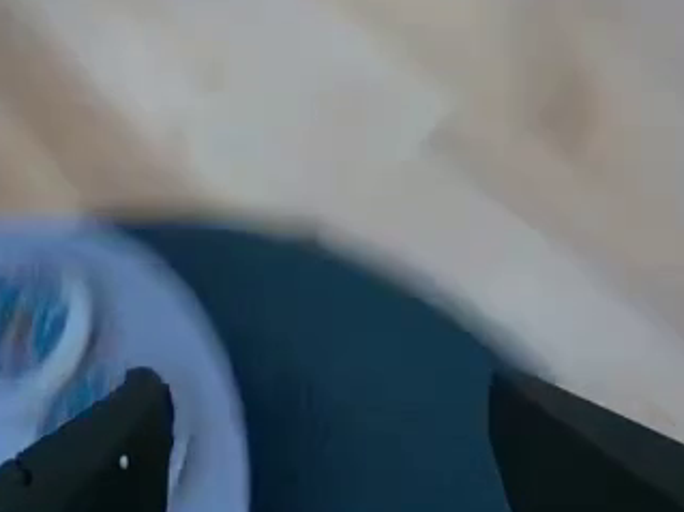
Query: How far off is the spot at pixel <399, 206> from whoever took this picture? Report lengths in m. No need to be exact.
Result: 0.24 meters
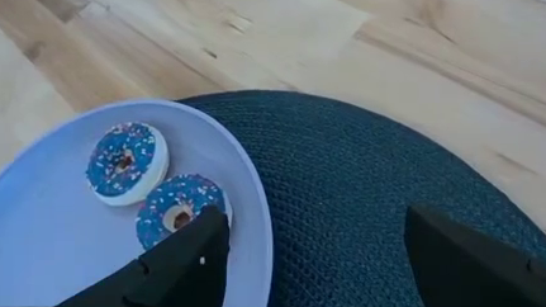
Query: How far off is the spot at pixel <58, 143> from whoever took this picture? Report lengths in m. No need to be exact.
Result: 0.25 meters
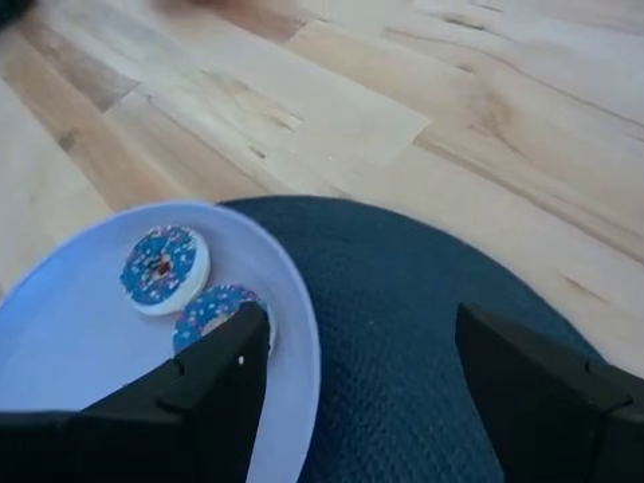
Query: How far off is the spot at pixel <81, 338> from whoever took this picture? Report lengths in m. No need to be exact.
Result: 0.24 meters
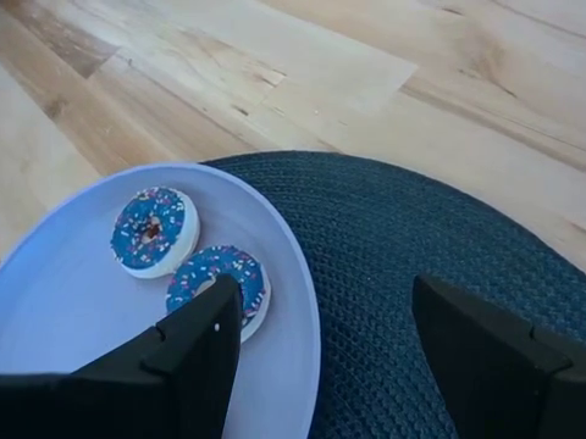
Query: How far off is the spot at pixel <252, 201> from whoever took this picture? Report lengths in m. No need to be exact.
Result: 0.19 meters
